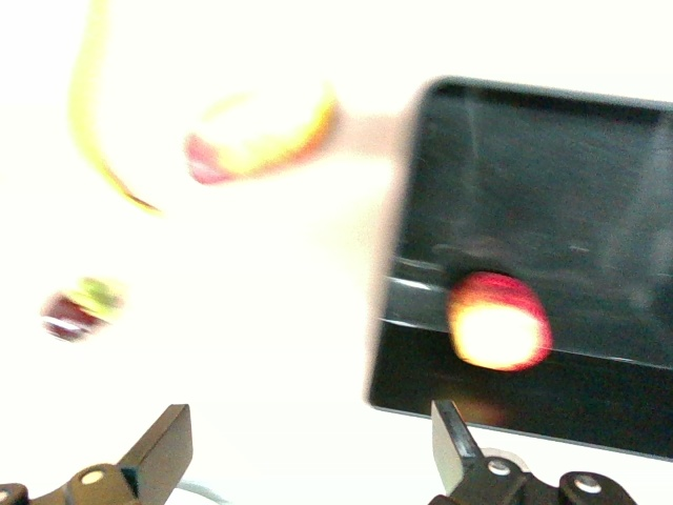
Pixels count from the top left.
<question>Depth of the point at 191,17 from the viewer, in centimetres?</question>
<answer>28.9 centimetres</answer>
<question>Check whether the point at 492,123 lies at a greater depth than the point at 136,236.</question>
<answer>no</answer>
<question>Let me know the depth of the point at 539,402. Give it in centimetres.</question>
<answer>34.1 centimetres</answer>
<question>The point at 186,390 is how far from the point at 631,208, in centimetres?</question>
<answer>48.6 centimetres</answer>
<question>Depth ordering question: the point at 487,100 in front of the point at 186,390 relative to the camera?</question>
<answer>yes</answer>
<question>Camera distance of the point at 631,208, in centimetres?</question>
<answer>31.2 centimetres</answer>
